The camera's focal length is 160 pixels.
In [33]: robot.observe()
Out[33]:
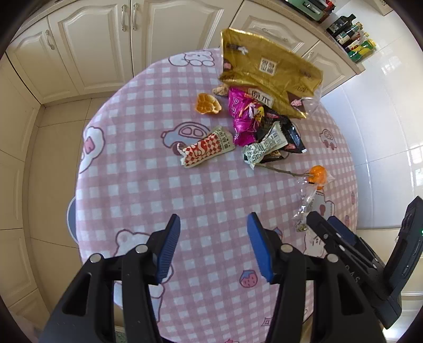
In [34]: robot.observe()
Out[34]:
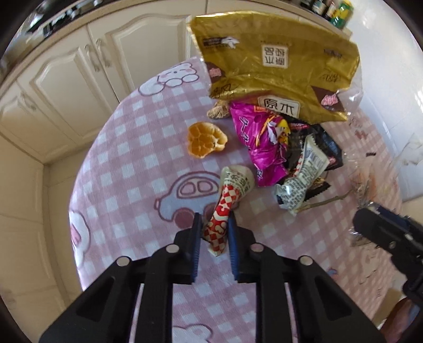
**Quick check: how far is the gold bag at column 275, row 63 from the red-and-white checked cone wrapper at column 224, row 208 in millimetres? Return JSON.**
{"estimate_mm": 114}

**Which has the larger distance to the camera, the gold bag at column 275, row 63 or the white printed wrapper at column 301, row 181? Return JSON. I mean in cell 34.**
{"estimate": "white printed wrapper"}

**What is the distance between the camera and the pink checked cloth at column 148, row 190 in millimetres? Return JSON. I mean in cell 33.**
{"estimate_mm": 169}

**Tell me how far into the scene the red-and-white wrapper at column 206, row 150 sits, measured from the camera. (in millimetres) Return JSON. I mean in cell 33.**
{"estimate_mm": 185}

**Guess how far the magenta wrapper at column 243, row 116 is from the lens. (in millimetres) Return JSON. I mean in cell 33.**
{"estimate_mm": 194}

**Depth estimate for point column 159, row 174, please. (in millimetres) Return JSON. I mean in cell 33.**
{"estimate_mm": 175}

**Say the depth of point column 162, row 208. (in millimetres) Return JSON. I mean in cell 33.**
{"estimate_mm": 170}

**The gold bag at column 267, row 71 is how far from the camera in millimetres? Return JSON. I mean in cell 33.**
{"estimate_mm": 164}

